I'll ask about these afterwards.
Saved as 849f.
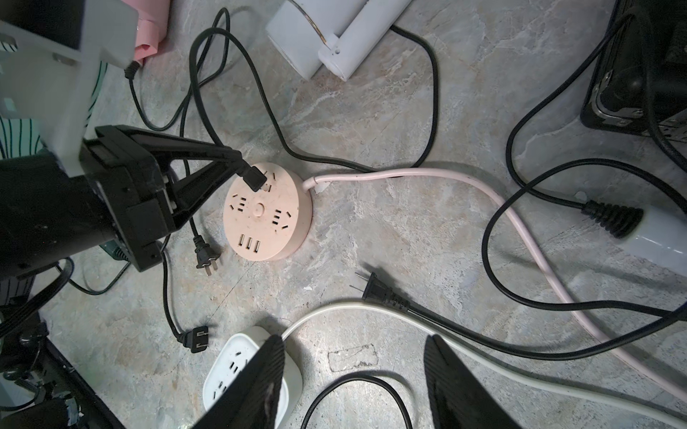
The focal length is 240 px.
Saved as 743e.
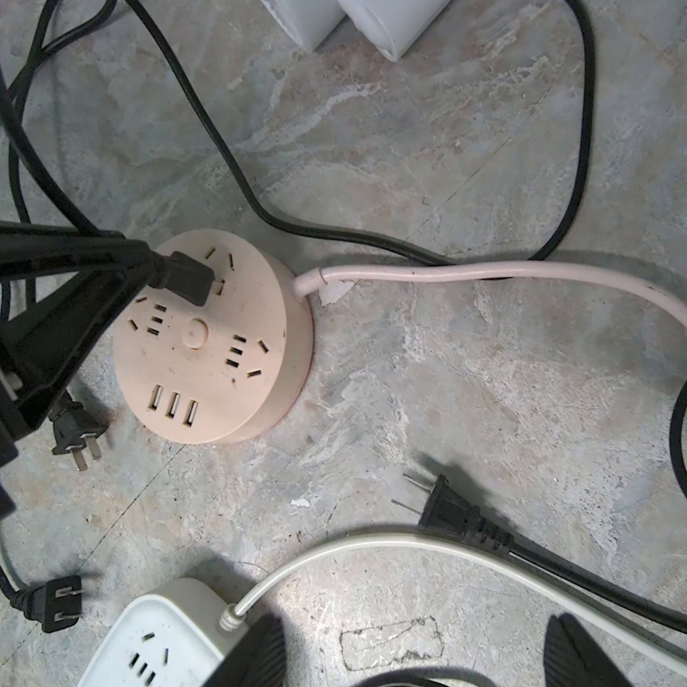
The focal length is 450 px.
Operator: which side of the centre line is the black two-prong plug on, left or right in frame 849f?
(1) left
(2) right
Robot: 1
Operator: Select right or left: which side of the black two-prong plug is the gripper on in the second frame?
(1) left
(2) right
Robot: 2
